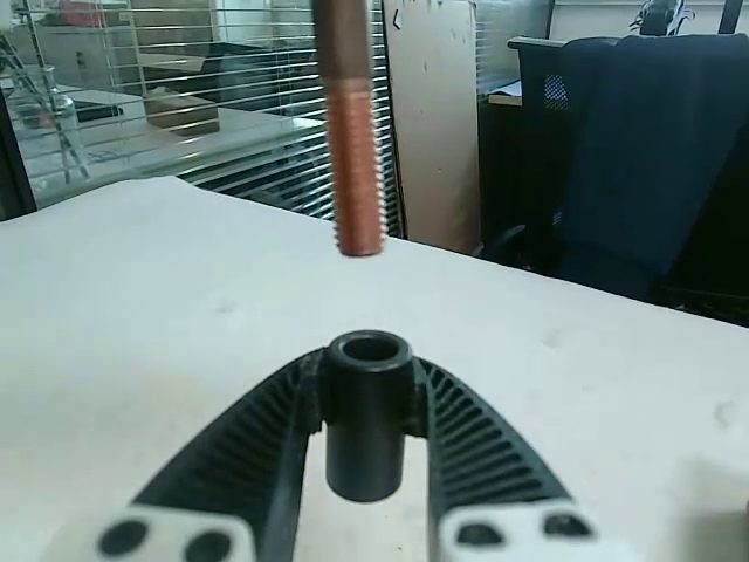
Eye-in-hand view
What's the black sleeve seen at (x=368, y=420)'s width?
2 centimetres
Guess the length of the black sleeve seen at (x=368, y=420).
4 centimetres
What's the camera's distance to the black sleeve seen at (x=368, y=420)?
12 centimetres
